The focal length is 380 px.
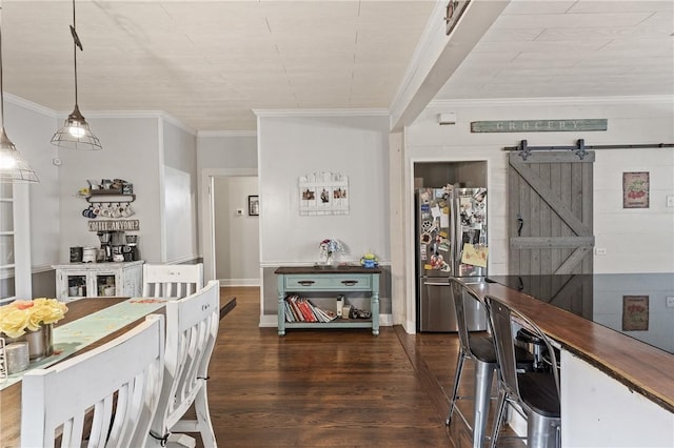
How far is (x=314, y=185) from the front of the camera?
4.57 m

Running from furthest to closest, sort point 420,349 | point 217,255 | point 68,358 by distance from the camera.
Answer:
point 217,255, point 420,349, point 68,358

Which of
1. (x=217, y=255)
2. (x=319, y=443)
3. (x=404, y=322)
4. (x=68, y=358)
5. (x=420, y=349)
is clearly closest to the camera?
(x=68, y=358)

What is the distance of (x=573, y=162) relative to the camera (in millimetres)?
4203

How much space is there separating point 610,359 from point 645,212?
13.1 feet

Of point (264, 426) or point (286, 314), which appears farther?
point (286, 314)

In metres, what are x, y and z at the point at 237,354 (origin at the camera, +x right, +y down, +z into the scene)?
(-0.97, 1.27, 3.66)

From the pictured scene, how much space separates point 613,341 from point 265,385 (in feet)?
7.92

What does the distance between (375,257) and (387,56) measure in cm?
233

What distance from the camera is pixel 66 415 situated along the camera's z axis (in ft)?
2.51

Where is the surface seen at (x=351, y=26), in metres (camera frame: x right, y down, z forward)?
(0.10, -1.33, 2.54)

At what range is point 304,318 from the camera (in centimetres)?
431

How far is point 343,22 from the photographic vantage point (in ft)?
8.14

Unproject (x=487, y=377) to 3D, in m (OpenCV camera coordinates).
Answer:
(0.77, 0.79, 1.94)

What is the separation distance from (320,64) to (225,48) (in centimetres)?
77

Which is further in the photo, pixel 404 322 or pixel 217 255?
pixel 217 255

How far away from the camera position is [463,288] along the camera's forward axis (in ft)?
6.66

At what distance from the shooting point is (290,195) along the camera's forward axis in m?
4.59

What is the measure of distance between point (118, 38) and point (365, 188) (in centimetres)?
285

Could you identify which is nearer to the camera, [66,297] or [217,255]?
[66,297]

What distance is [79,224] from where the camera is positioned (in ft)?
14.8

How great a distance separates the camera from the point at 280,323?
4230mm

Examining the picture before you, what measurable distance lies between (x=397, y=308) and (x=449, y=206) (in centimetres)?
138
